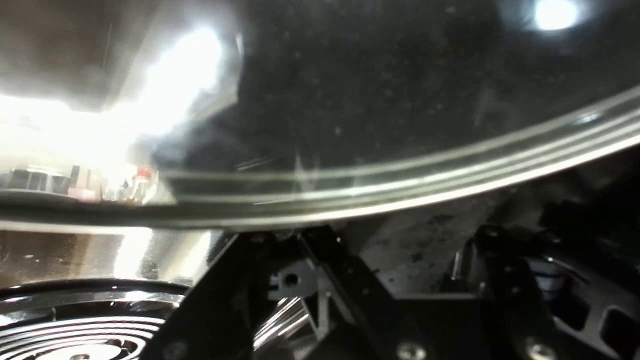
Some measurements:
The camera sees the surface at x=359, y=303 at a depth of 8.6 centimeters.
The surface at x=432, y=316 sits 9.1 centimeters from the camera.
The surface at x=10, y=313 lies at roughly 23.3 centimeters from the camera.
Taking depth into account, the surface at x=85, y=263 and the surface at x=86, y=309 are 5.5 centimeters apart.
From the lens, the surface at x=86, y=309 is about 25.2 centimeters away.
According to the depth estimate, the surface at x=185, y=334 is 8.2 centimeters from the camera.
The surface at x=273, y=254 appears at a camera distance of 11.9 centimeters.
